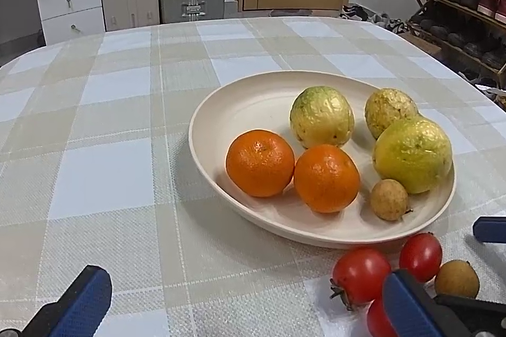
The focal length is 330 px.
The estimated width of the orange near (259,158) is five centimetres.
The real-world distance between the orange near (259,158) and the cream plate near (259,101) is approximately thirteen centimetres.
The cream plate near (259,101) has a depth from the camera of thirty-three centimetres.
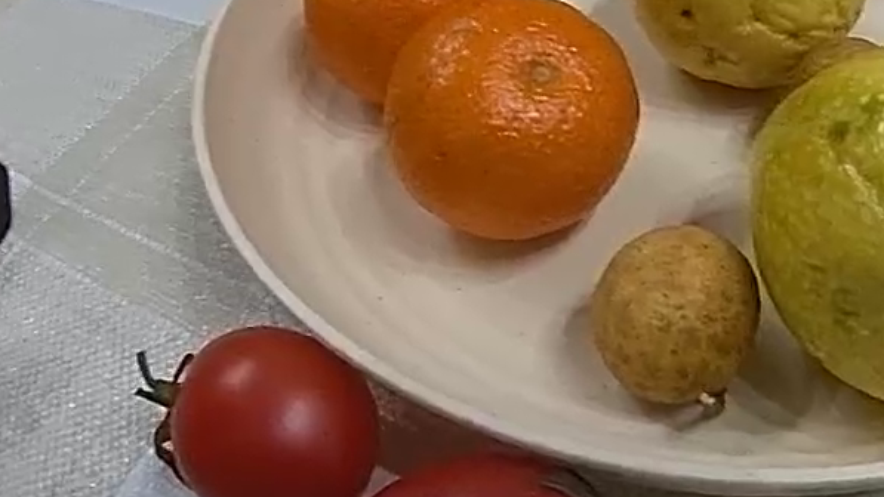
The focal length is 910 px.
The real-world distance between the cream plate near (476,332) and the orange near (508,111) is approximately four centimetres.
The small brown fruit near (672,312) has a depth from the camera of thirteen centimetres.
